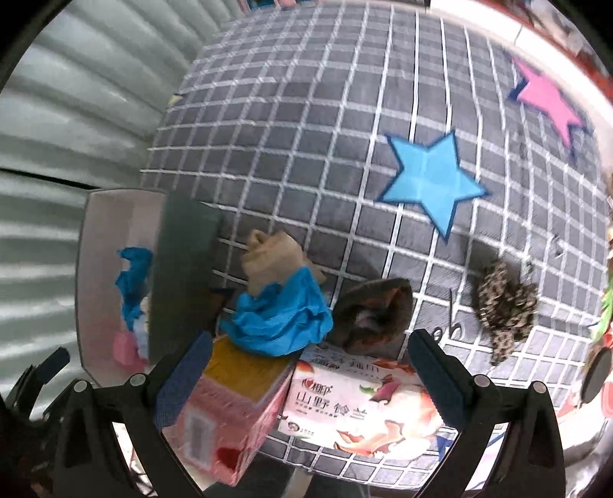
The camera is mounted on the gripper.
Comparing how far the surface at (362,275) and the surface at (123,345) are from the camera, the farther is the surface at (123,345).
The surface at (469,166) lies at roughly 208 mm from the camera.
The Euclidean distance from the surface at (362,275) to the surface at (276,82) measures 282 mm.
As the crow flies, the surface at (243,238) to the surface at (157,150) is 242 mm.
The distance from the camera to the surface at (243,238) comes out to 268 mm.
